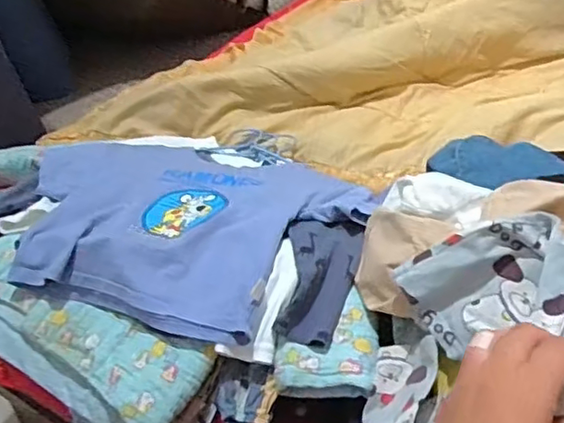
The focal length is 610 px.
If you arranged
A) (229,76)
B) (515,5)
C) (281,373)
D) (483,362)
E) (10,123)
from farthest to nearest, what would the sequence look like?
(10,123) → (515,5) → (229,76) → (281,373) → (483,362)

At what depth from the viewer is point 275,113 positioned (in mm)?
1085

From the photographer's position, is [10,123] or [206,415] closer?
[206,415]

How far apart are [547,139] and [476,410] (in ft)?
2.28

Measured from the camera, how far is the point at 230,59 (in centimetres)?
130.5

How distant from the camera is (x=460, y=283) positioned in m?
0.51

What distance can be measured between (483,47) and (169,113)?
2.103ft

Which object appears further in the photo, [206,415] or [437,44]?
[437,44]

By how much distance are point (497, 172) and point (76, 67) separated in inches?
43.35

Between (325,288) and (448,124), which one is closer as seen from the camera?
(325,288)

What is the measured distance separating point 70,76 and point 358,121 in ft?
2.46

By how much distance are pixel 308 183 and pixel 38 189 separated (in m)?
0.36

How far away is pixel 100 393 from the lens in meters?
0.62

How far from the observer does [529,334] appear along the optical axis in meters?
0.37

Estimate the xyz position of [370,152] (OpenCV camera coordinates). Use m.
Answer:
(0.141, -0.094, 0.971)

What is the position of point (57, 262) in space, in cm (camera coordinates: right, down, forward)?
(-24.3, 5.5, 65.6)

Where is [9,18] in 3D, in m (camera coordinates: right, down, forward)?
(-0.570, -0.403, 1.260)

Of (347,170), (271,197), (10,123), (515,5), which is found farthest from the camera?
(10,123)

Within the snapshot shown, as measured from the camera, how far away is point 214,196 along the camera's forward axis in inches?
29.92

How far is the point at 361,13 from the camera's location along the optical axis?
1459 millimetres

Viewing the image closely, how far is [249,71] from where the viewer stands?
104.7cm

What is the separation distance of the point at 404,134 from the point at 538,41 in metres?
0.44

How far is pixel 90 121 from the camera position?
1.04m
